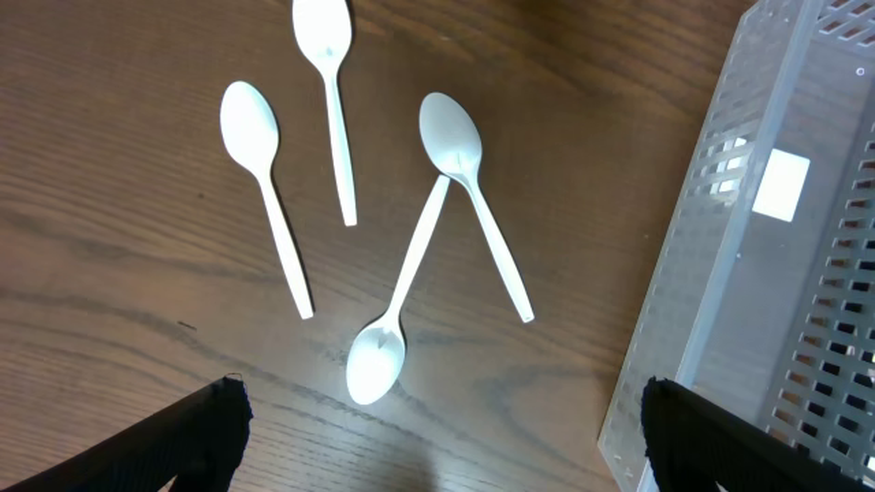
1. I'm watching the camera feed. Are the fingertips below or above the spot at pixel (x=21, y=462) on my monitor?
In the photo, the fingertips are above the spot at pixel (x=21, y=462).
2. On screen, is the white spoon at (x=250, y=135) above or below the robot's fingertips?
In the camera image, the white spoon at (x=250, y=135) is above the robot's fingertips.
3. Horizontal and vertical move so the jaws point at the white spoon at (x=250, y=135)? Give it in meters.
To face the white spoon at (x=250, y=135) head-on, the hand should translate 0.128 m to the left and 0.008 m up.
